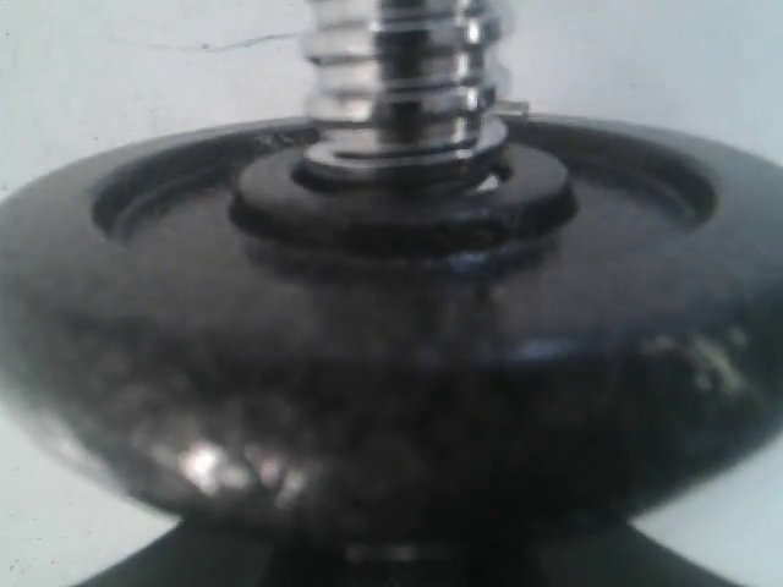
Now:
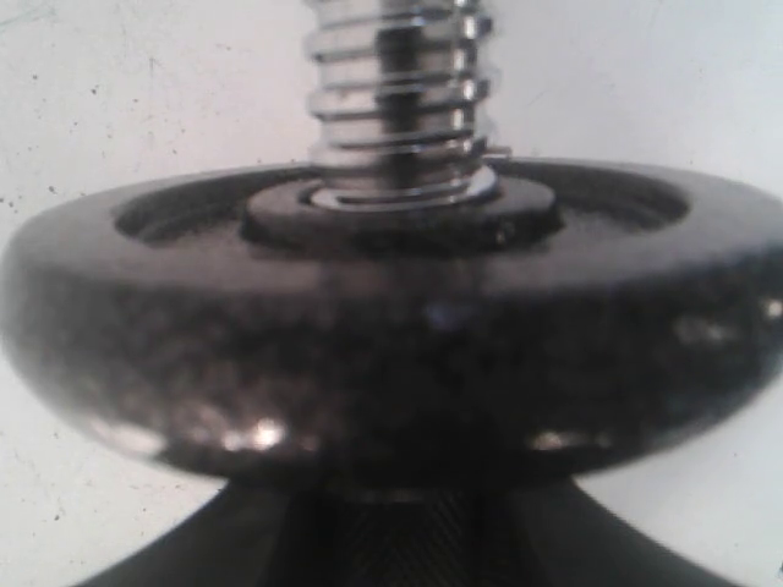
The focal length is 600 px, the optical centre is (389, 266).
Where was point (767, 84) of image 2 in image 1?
out of view
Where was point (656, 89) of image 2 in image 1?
out of view
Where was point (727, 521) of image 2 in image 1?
out of view
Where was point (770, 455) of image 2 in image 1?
out of view
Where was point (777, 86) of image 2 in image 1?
out of view
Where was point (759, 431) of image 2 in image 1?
out of view
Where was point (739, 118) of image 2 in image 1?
out of view
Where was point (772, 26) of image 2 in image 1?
out of view
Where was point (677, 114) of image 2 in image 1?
out of view
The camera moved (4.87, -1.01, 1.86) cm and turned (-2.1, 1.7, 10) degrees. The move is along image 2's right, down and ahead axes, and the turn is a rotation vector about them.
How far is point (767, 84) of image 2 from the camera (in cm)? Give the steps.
Match in image 1: out of view, so can't triangulate
Depth by eye ≈ 16.8 cm
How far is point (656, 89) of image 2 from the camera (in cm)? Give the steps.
Match in image 1: out of view, so can't triangulate
Depth by eye ≈ 16.0 cm
